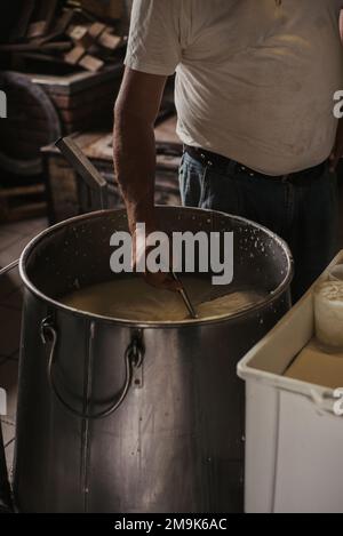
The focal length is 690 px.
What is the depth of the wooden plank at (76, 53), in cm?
428.9
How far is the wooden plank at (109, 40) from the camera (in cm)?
444.5
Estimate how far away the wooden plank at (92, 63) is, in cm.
428.9
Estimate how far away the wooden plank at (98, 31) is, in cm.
446.9
